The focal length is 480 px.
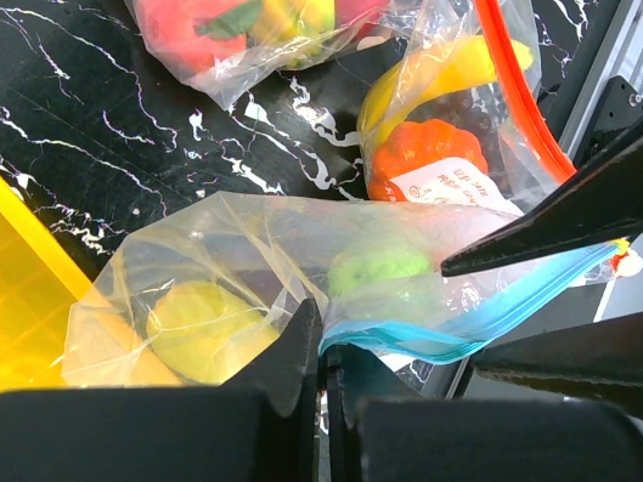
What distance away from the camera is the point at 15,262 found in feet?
1.048

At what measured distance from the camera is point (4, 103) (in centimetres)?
32.2

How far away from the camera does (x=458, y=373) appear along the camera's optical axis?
448 millimetres

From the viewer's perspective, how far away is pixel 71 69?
1.108 feet

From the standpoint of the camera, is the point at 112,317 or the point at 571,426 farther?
the point at 112,317

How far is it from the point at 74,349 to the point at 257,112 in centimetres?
23.2

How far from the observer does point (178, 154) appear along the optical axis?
362 millimetres

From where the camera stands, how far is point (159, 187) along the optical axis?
14.03 inches

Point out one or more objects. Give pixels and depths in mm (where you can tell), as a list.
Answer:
- bright green ball (378, 266)
- small clear plastic zip-top bag (257, 260)
- orange strip (512, 90): 224 mm

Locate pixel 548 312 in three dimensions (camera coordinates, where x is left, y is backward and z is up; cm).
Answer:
(-23.7, -48.6, -7.5)

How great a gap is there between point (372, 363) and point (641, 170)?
0.060m

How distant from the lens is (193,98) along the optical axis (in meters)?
0.369

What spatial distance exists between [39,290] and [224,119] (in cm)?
18.1

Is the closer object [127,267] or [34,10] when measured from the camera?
[127,267]

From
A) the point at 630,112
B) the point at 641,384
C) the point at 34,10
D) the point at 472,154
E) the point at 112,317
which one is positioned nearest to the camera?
the point at 641,384

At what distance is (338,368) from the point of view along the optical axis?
0.297 ft

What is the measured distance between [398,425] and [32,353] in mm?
355

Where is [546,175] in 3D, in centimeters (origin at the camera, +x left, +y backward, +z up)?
(-12.2, -25.4, 3.5)
